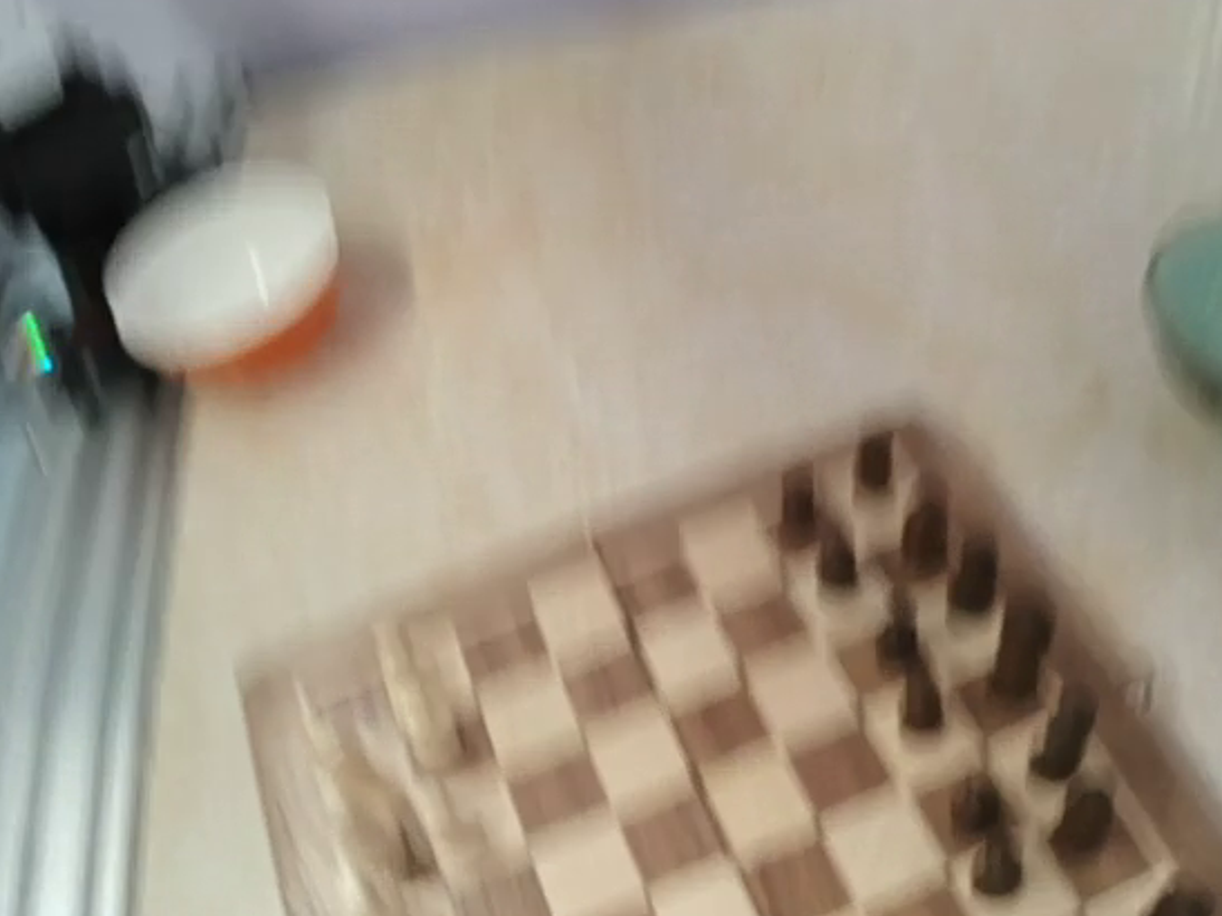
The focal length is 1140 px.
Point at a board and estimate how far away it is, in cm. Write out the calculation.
Pixel: (689, 769)
Opposite edges: (249, 728), (1160, 728)
Apparent size = 1160 - 249 = 911 px
Physical size ≈ 32.0 cm
Depth = focal length × physical size / apparent size = 1140 × 32.0 / 911 = 40.0 cm
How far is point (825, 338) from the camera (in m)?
0.52
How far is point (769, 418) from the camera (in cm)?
49.0
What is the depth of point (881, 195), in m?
0.57
